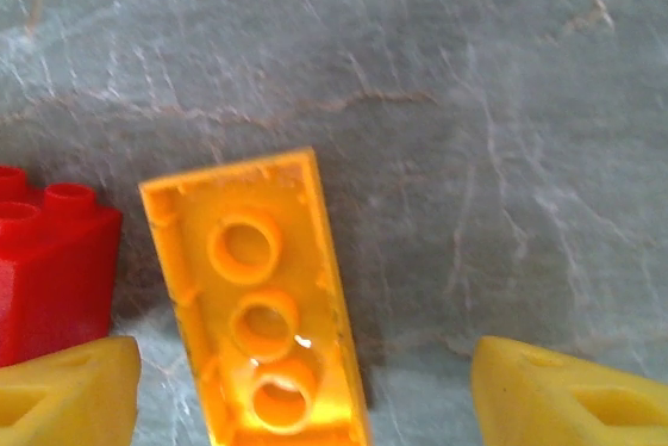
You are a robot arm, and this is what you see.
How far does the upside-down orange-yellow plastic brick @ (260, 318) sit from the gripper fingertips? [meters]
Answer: It measures 0.013 m.
